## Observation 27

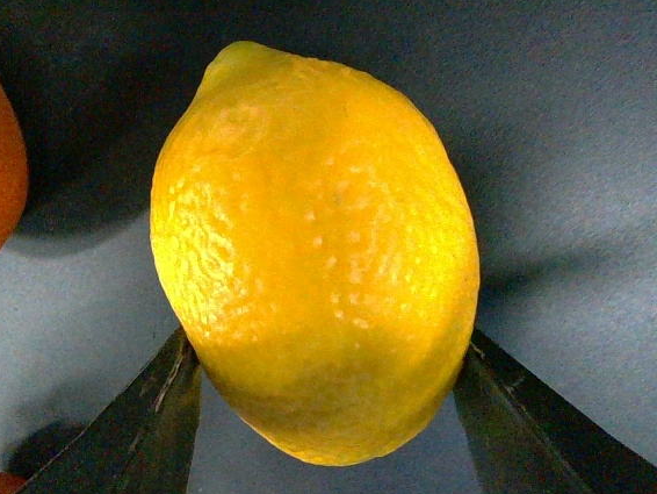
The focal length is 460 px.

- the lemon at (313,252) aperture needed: 6.0 centimeters.
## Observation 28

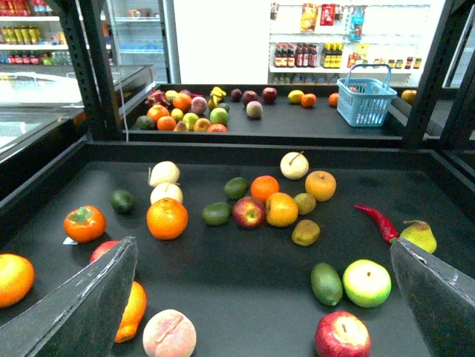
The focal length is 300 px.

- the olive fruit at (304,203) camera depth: 76.3 centimeters.
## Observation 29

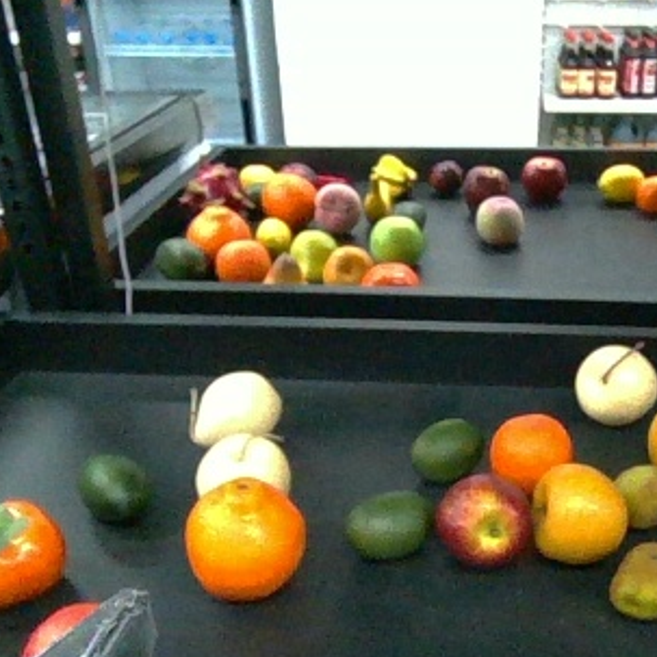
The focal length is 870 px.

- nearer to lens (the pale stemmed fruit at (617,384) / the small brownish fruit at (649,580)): The small brownish fruit.
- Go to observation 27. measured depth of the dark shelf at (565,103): 10.1 centimeters.
